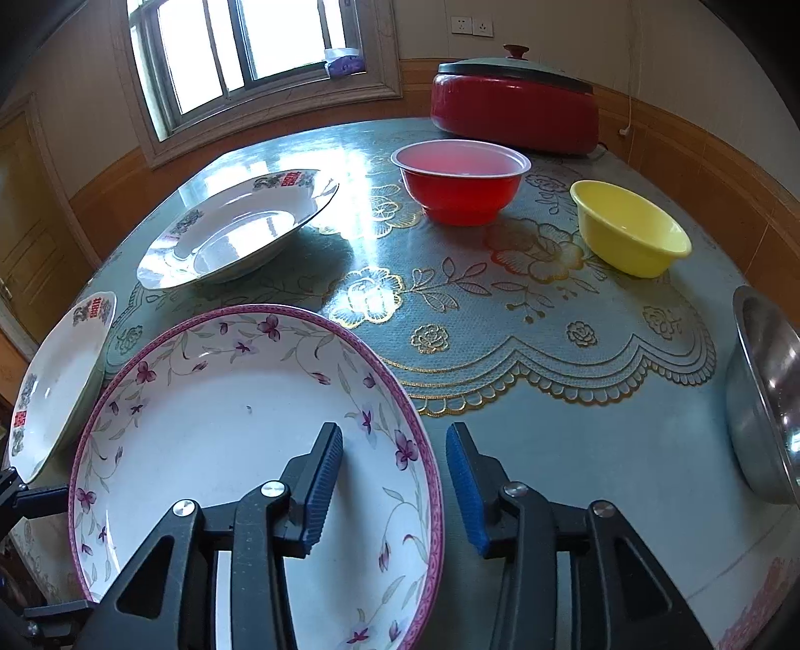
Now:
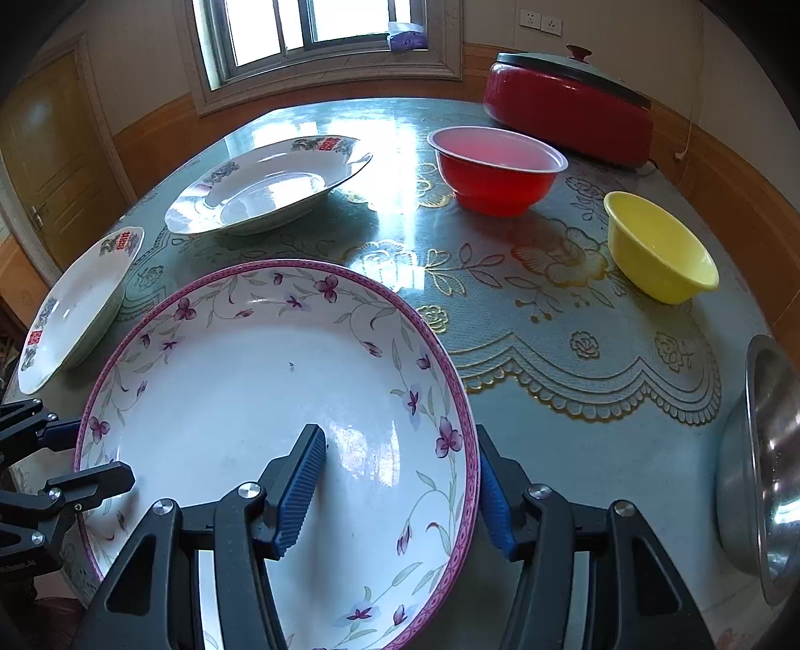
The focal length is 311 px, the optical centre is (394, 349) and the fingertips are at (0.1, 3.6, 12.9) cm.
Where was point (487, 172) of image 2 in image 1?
[453, 183]
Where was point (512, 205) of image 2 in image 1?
[483, 212]
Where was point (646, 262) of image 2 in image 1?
[620, 243]
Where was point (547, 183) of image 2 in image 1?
[513, 185]
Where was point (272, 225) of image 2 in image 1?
[248, 269]
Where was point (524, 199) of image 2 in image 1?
[494, 205]
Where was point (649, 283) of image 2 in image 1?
[627, 262]
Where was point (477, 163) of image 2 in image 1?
[442, 176]
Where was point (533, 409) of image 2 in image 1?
[548, 405]
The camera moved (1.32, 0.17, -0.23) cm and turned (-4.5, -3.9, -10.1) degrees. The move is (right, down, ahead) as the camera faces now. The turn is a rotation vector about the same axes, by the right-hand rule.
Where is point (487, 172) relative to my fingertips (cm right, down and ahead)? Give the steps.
In image 1: (453, 183)
Lens distortion: too large to triangulate
Estimated depth ≈ 18.4 cm
Right of the camera ≈ 6.5 cm
Down from the camera ≈ -12.4 cm
From the fingertips = (right, down, depth) - fingertips = (6.5, -12.4, 18.4) - (0.1, 3.6, 12.9) = (6.4, -16.0, 5.5) cm
Is that point where the fingertips would close? no
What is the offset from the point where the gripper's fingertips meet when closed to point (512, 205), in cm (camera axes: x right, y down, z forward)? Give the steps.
In image 1: (483, 212)
Lens distortion: too large to triangulate
Estimated depth ≈ 21.0 cm
Right of the camera ≈ 9.1 cm
Down from the camera ≈ -11.2 cm
From the fingertips = (right, down, depth) - fingertips = (9.1, -11.2, 21.0) - (0.1, 3.6, 12.9) = (9.0, -14.8, 8.1) cm
Is that point where the fingertips would close? no
